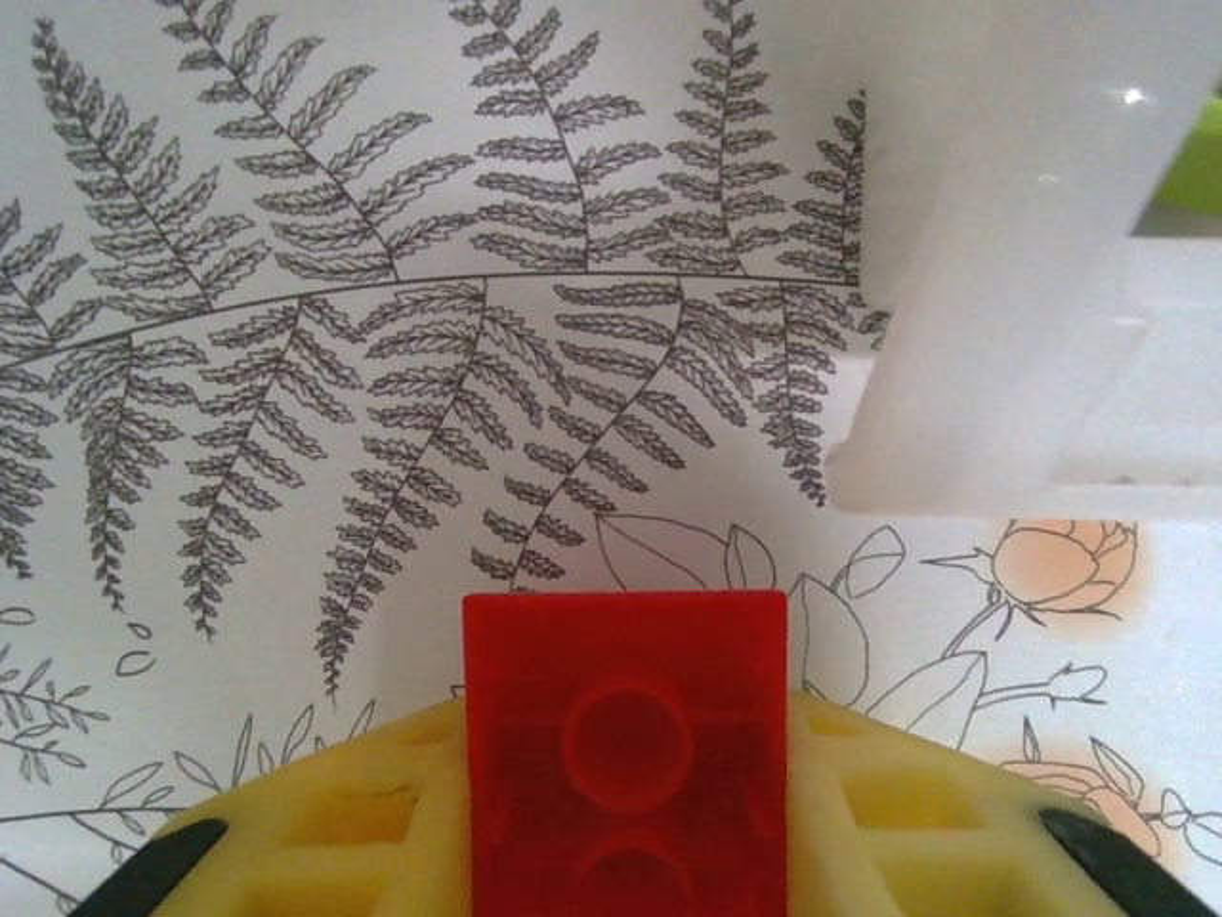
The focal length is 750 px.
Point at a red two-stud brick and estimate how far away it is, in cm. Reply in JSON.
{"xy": [625, 711], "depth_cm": 7.2}
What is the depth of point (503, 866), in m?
0.07
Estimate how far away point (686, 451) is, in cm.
9.7
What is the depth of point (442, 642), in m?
0.10
